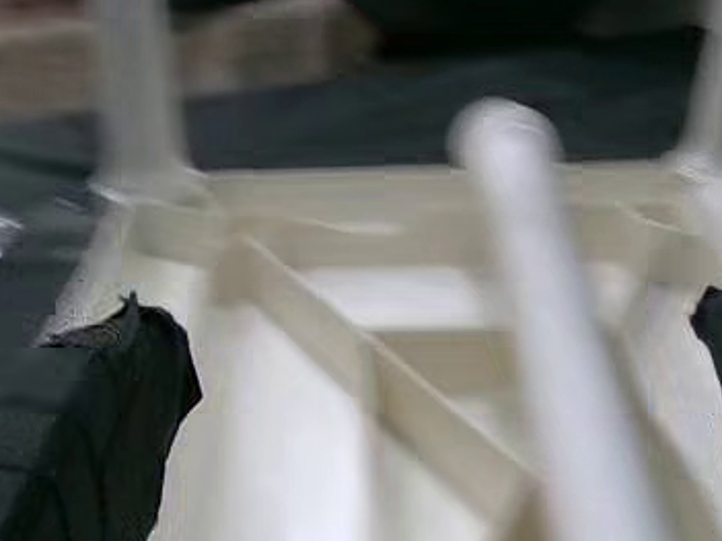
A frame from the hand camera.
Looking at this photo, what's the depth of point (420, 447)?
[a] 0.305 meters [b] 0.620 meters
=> a
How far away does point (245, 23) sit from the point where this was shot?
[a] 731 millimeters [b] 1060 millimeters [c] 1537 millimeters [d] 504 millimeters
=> b
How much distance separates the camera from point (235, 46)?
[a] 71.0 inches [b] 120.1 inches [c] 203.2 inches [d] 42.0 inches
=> d
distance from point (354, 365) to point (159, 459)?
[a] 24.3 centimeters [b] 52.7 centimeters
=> a
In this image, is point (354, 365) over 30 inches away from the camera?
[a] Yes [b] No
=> b
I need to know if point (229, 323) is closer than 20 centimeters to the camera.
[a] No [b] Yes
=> a
